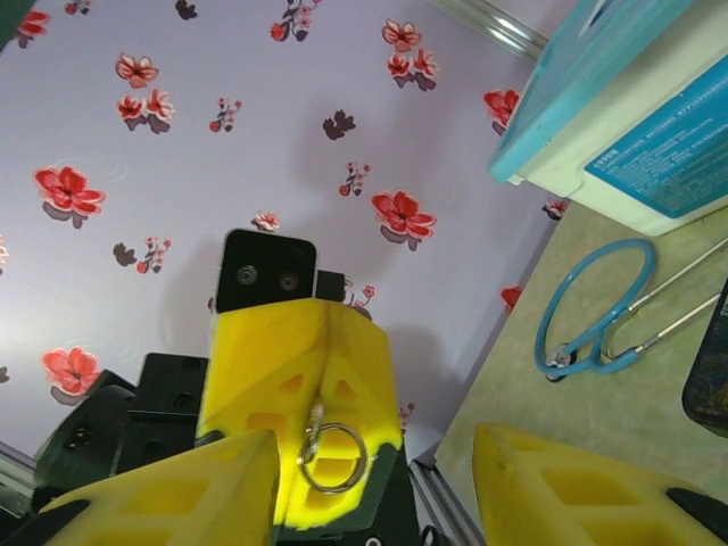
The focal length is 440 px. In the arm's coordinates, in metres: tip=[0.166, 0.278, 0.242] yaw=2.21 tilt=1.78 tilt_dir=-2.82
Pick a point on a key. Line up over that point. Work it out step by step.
Key: pixel (314, 419)
Spot straight below the gripper: (375, 447)
Error right in the image ≈ -0.005 m
Error up in the image ≈ 0.008 m
Image right, in the arm's axes = (cos(yaw), sin(yaw)) = (cos(2.21), sin(2.21)) = (-0.597, 0.803)
Image up, in the arm's axes = (-sin(yaw), cos(yaw)) = (-0.803, -0.597)
Move = error right * image right + error up * image up = -0.005 * (-0.597, 0.803) + 0.008 * (-0.803, -0.597) = (-0.003, -0.009) m
New position = tip + move = (0.166, 0.278) + (-0.003, -0.009) = (0.163, 0.269) m
Distance to move = sqrt((-0.003)^2 + (-0.009)^2) = 0.009 m
Lined up already (within 0.02 m)? 0.009 < 0.02, so yes
